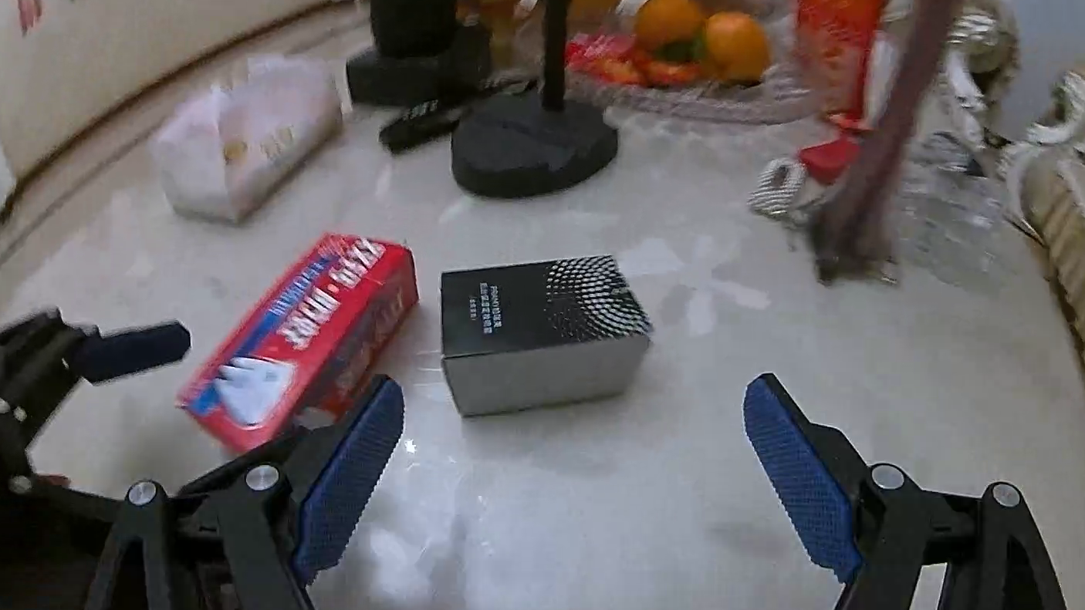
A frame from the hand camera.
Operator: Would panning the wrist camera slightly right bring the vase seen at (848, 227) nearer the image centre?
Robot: yes
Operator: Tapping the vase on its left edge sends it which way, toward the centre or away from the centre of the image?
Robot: away from the centre
